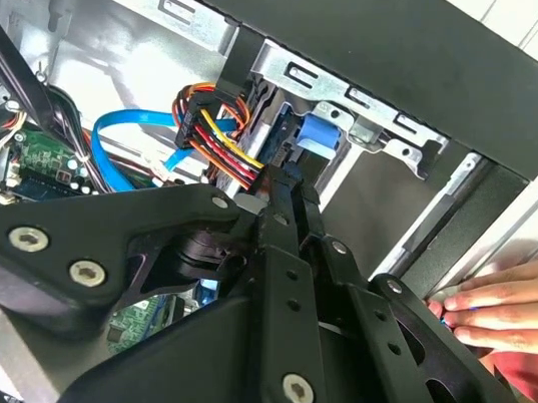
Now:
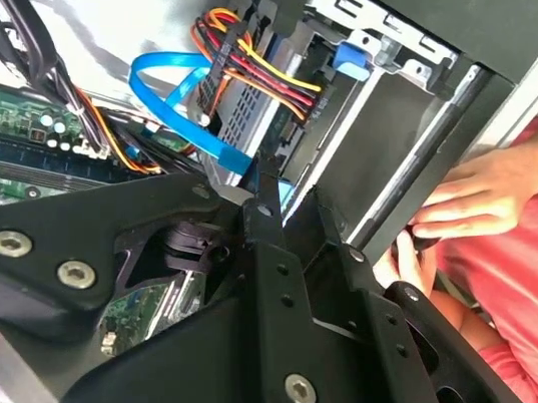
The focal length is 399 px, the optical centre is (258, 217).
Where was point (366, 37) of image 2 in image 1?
[335, 110]
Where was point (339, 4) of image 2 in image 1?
[289, 73]
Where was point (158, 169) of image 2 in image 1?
hidden
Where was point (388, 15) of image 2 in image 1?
[350, 88]
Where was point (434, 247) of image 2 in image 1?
[485, 359]
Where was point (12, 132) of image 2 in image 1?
[44, 172]
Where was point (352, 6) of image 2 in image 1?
[305, 76]
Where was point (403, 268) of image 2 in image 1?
hidden
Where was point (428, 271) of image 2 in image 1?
hidden
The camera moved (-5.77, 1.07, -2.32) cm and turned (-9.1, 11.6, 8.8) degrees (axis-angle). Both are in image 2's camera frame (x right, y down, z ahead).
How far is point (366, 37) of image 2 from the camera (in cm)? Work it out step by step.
Match in image 1: (335, 110)
Lens distortion: small
Corrected for the turn = (335, 110) rotated by (9.1, -11.6, -8.8) degrees = (233, 36)
Disparity in x = 233 - 366 = -133 px
Pixels from centre = 233 - 258 = -25 px
Depth = (focal length * move right - pixels from centre * move ahead) / disparity = (399 * (-5.77) - (-25) * (-2.32)) / (-133) = (-2302.23 - 58) / (-133) = -2360.23 / (-133) = 17.7 cm
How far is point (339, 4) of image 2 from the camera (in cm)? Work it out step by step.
Match in image 1: (289, 73)
Lens distortion: small
Corrected for the turn = (289, 73) rotated by (9.1, -11.6, -8.8) degrees = (178, -3)
Disparity in x = 178 - 339 = -161 px
Pixels from centre = 178 - 258 = -80 px
Depth = (focal length * move right - pixels from centre * move ahead) / disparity = (399 * (-5.77) - (-80) * (-2.32)) / (-161) = (-2302.23 - 185.6) / (-161) = -2487.83 / (-161) = 15.5 cm
